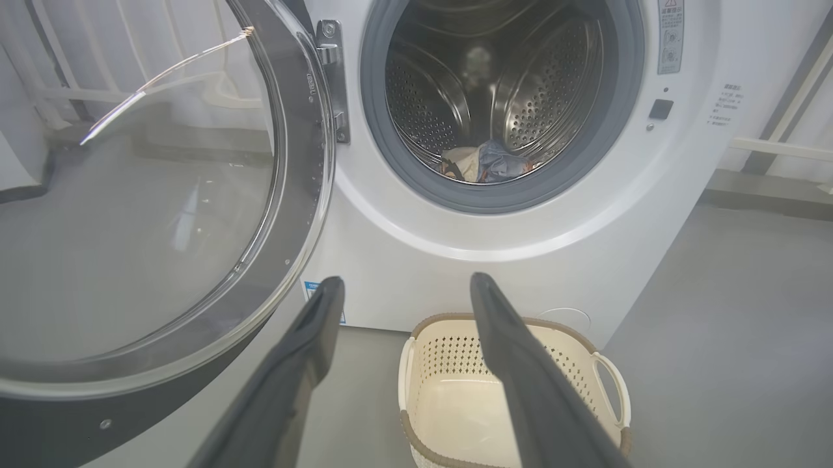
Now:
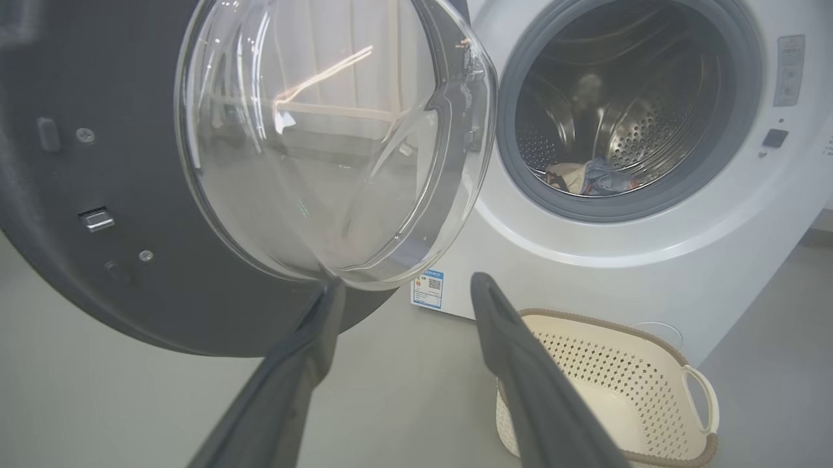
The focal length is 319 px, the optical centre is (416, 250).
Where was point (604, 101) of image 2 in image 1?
[495, 76]
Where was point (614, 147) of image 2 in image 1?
[511, 125]
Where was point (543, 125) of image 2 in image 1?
[436, 106]
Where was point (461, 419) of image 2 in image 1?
[373, 453]
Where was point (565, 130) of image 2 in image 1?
[460, 111]
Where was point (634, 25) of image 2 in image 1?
out of view
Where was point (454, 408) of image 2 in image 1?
[365, 441]
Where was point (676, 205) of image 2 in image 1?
[570, 187]
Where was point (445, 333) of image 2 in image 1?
[353, 351]
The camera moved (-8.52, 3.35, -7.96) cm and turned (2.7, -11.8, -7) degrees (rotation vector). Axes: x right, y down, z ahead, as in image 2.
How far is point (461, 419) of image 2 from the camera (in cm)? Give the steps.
In image 1: (373, 453)
Lens distortion: small
Corrected for the turn = (373, 453) rotated by (-2.7, 11.8, 7) degrees = (413, 469)
Disparity in y = 469 − 419 = 50 px
Pixels from centre = 469 − 250 = 219 px
Depth = (focal length × move down − pixels from centre × move ahead) ÷ disparity = (319 × 3.35 − 219 × (-7.96)) ÷ 50 = (1068.65 − (-1743.24)) ÷ 50 = 2811.89 ÷ 50 = 56.2 cm
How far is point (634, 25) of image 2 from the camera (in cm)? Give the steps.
In image 1: out of view, so can't triangulate
Depth by eye ≈ 61.2 cm
